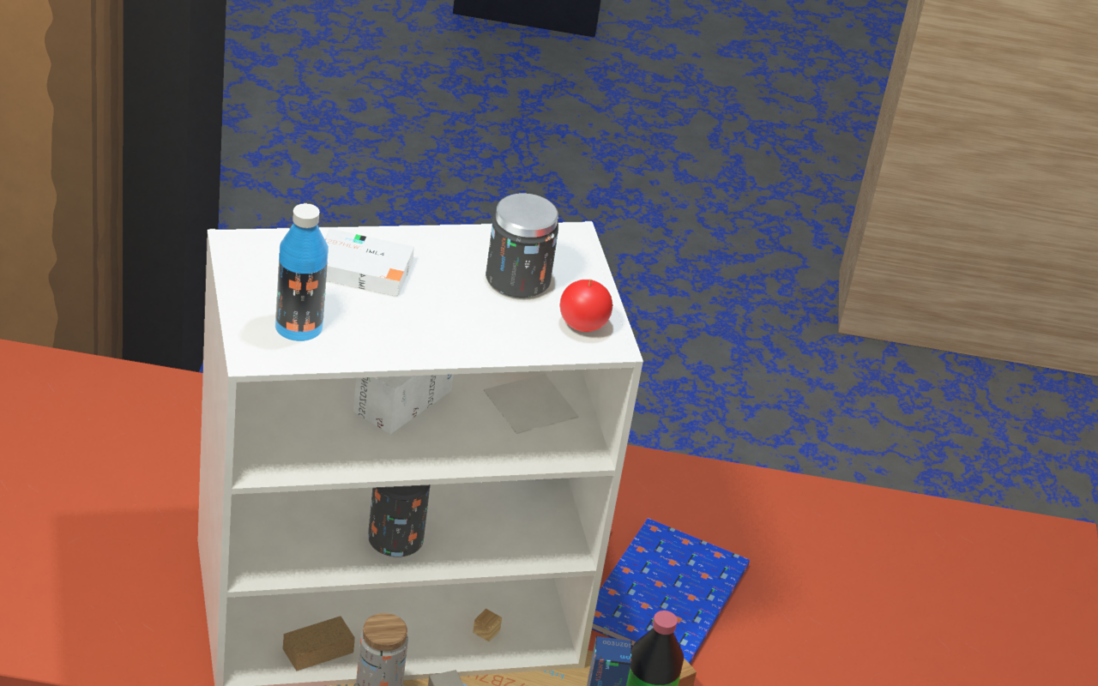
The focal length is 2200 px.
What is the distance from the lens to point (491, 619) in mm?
3039

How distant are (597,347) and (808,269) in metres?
2.32

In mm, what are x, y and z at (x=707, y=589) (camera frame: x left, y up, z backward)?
(-228, -355, -3174)

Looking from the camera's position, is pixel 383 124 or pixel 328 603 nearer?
pixel 328 603

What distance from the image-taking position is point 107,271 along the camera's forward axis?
3.97 metres

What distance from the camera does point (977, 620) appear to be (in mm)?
3211

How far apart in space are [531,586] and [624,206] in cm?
205.5

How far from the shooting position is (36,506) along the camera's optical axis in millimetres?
3158

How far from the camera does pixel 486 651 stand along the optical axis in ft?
9.94

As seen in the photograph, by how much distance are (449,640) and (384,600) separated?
4.49 inches

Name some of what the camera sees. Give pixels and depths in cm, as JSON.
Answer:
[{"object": "jar", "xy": [522, 245], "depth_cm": 271.2}, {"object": "book", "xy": [668, 585], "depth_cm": 317.1}]

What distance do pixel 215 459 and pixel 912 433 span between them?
6.942ft

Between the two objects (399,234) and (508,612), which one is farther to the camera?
(508,612)

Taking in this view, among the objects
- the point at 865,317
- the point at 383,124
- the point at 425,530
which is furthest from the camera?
the point at 383,124

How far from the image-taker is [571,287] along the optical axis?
2.71 meters

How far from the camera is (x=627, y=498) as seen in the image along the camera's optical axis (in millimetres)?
3324

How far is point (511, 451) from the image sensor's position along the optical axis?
2813 millimetres

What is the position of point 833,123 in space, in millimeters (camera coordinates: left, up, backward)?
(-705, 543, -5463)
